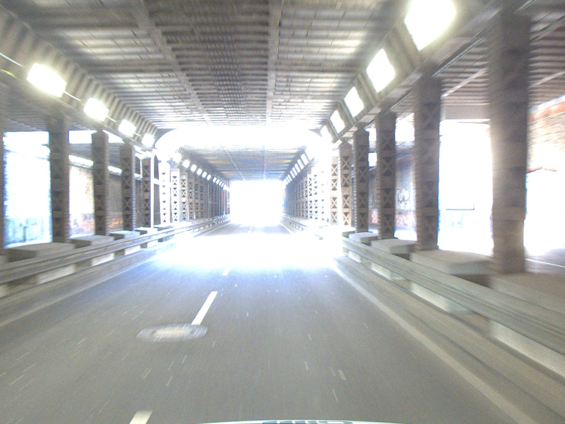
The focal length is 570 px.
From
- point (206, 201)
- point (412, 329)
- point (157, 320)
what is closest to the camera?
point (412, 329)

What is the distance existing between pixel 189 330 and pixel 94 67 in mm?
8266

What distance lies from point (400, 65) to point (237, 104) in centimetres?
798

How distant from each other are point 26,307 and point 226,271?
6.08 metres

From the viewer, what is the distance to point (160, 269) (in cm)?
1556

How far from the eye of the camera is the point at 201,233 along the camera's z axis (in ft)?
115

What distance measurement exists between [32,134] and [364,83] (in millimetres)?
15401

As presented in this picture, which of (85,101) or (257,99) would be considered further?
(257,99)

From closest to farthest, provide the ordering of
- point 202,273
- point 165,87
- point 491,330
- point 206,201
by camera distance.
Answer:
1. point 491,330
2. point 202,273
3. point 165,87
4. point 206,201

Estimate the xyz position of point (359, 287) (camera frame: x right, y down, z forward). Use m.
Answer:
(1.58, 1.46, 11.70)

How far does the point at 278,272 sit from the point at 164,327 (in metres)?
6.80

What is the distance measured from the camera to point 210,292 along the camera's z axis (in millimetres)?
10954

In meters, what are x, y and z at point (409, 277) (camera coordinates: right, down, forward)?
(2.08, 1.02, 9.37)

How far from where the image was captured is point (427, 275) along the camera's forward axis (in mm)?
8775

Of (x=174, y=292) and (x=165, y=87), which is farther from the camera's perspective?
(x=165, y=87)

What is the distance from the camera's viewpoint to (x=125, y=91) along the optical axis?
16.0 meters

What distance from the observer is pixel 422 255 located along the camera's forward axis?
9150 millimetres

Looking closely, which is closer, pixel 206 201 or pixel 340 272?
pixel 340 272

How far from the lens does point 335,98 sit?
17.5 m

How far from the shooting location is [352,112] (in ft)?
53.3

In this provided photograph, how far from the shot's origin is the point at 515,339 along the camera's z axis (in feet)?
18.9

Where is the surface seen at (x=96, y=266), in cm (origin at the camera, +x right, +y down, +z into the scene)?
(-472, 131, 1441)

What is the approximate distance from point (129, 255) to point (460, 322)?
12925mm
